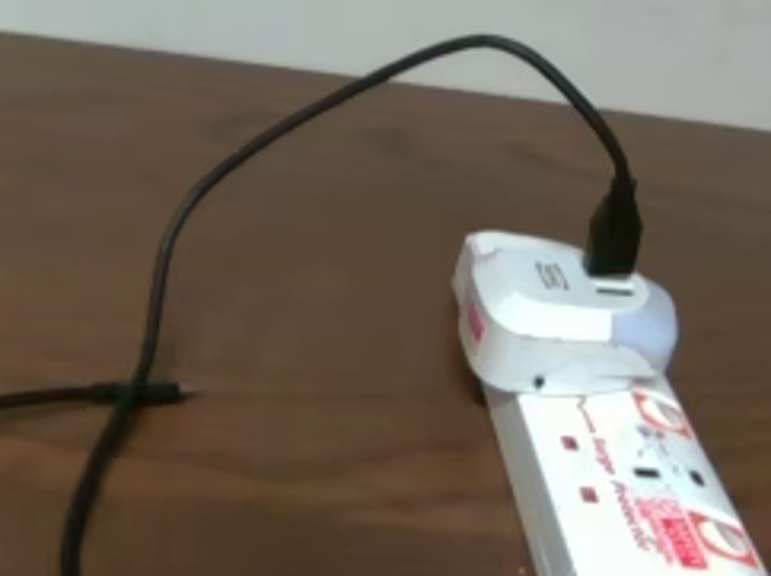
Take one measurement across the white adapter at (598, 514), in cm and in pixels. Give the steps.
Physical size ≈ 6.2 cm
Edge pixels: (528, 538), (715, 475)
Size in the image = √((715 - 528)² + (538 - 475)²) = 197 px
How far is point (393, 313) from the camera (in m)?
0.411
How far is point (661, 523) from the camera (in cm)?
29.4
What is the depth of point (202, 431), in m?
0.341
